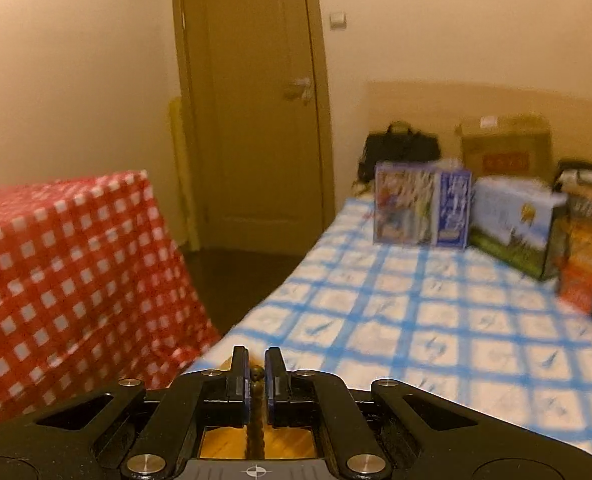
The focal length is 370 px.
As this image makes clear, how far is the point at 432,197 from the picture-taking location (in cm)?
99.3

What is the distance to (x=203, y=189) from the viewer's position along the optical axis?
2.335 metres

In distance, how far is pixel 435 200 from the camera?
3.255 feet

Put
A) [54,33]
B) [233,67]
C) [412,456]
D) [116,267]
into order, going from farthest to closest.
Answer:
[233,67], [54,33], [116,267], [412,456]

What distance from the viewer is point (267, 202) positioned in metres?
2.198

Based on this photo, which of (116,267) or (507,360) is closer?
(507,360)

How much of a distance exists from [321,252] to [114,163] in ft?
4.400

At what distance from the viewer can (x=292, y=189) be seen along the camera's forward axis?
6.917 ft

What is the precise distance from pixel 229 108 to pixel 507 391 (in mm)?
2032

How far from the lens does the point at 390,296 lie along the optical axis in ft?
2.556

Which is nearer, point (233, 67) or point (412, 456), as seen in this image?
point (412, 456)

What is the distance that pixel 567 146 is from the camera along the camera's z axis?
139.6 cm

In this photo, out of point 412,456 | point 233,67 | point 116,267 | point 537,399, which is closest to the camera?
point 412,456

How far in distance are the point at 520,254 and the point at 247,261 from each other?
1.641 metres

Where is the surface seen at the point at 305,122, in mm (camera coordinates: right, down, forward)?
(59, -633, 1953)

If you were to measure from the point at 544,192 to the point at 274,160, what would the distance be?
1.525m

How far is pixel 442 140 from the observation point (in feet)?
5.395

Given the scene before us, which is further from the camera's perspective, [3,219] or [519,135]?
[519,135]

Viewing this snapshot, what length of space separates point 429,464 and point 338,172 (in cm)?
197.6

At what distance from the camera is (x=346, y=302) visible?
76.6cm

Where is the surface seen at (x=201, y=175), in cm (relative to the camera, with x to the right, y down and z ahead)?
(-59.4, -41.6, 231.1)

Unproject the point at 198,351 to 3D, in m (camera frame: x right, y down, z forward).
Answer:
(-0.262, 0.303, 0.961)

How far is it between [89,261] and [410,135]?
1.467 meters
